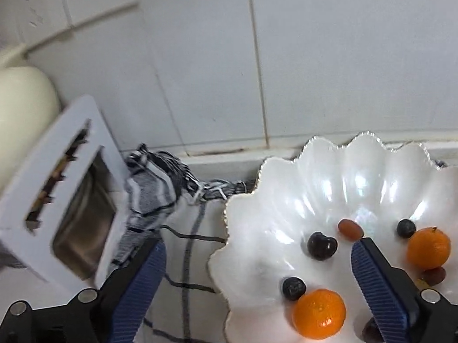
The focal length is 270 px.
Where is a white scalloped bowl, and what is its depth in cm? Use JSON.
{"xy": [355, 172], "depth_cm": 30.3}
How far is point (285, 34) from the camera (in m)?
0.243
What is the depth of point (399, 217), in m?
0.284
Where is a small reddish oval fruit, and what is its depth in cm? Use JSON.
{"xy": [351, 230], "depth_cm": 27.0}
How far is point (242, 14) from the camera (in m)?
0.230
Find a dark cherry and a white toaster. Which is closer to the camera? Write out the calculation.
Dark cherry: at (320, 246), depth ≈ 25.1 cm
White toaster: at (57, 195), depth ≈ 19.7 cm
Comparison: 19.7 < 25.1
Answer: white toaster
